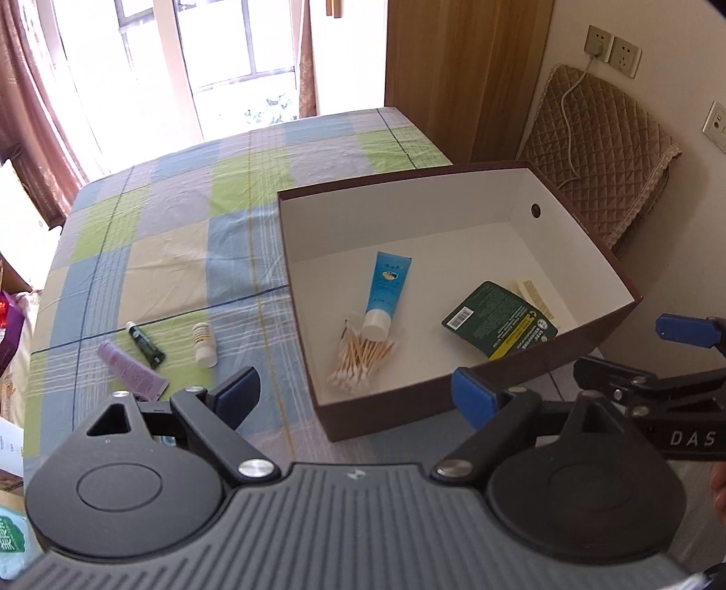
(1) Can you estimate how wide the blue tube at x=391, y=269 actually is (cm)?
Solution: 3.3 centimetres wide.
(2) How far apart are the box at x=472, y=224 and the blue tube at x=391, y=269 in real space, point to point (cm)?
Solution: Around 15.7 centimetres.
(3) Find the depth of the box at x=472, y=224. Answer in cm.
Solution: Close to 48.0 centimetres.
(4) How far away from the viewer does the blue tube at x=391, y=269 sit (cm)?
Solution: The camera is 42.7 centimetres from the blue tube at x=391, y=269.
